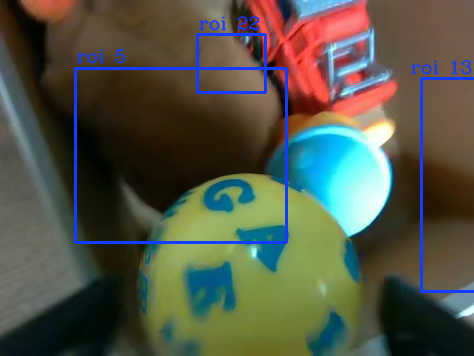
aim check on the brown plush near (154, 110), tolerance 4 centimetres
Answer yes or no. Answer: No.
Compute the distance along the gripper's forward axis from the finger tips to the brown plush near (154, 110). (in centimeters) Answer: It's 4.3 centimetres.
